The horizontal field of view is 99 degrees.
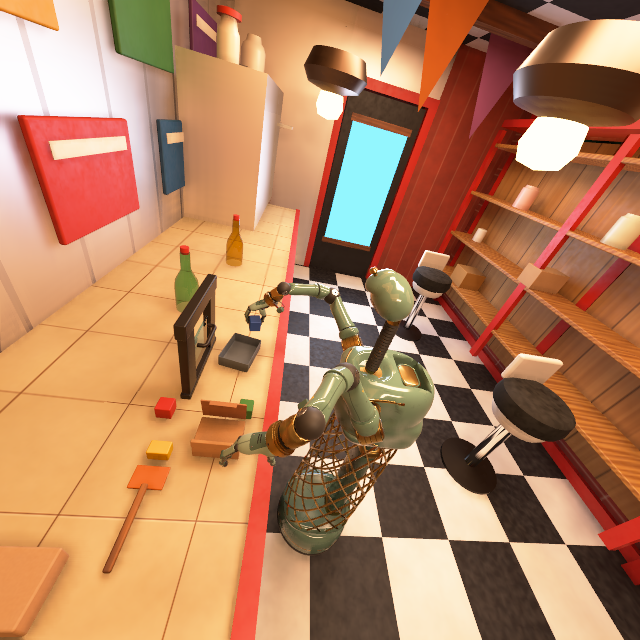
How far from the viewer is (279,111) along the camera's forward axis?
289.7 centimetres

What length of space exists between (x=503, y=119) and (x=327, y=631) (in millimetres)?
5104

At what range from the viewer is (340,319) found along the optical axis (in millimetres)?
1104

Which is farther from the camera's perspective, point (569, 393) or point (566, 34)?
point (569, 393)

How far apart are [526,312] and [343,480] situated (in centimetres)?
271.9

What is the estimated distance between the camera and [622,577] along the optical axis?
5.822ft

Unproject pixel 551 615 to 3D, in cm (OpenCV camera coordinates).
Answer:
(130.9, 167.1, 152.7)

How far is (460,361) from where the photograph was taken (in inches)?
130.83

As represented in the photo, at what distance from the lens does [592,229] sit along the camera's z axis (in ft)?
7.76

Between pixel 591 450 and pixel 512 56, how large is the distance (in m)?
3.53

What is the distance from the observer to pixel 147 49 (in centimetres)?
145.1

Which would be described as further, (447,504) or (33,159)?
(447,504)

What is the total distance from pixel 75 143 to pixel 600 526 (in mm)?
3934

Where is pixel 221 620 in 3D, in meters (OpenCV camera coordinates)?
(-0.213, 0.650, 0.584)

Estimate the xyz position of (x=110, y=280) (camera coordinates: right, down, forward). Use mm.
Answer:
(-1106, -208, 1425)

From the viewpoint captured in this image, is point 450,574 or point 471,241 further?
point 471,241

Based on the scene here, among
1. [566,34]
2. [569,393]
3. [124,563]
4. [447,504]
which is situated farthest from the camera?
[569,393]

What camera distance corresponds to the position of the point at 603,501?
2.05m

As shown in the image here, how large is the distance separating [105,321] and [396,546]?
78.63 inches

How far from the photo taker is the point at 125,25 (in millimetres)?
1262

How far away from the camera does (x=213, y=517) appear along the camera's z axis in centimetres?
72.3

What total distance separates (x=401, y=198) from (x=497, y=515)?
3.74 meters

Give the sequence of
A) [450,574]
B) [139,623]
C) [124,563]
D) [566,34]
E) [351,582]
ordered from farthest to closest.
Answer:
1. [450,574]
2. [351,582]
3. [566,34]
4. [124,563]
5. [139,623]
